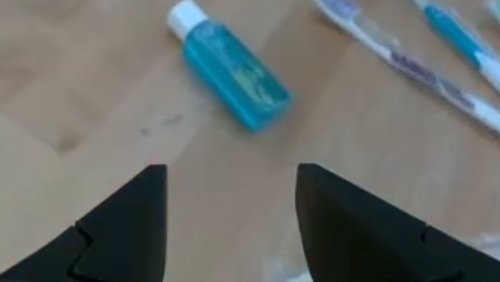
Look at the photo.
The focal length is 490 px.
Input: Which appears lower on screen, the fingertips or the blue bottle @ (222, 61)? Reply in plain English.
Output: The fingertips are lower in the image.
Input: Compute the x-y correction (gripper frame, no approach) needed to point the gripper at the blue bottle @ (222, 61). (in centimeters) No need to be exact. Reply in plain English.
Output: The alignment correction needed for the blue bottle @ (222, 61) in the tool frame is 1 centimeter to the right and 2 centimeters down.
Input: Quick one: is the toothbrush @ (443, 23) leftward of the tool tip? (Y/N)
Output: N.
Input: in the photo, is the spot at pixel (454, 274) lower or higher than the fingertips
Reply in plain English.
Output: The spot at pixel (454, 274) is lower in the photo.
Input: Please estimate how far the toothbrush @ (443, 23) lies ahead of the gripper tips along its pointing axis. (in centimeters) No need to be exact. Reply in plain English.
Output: In the gripper's forward direction, the gap from the tips to the toothbrush @ (443, 23) measures 25 centimeters.
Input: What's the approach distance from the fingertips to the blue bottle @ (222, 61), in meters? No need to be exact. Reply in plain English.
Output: Moving straight along its axis, the tool tip reaches the level of the blue bottle @ (222, 61) after 0.17 meters.
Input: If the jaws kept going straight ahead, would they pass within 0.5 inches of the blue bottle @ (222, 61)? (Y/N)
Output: N.
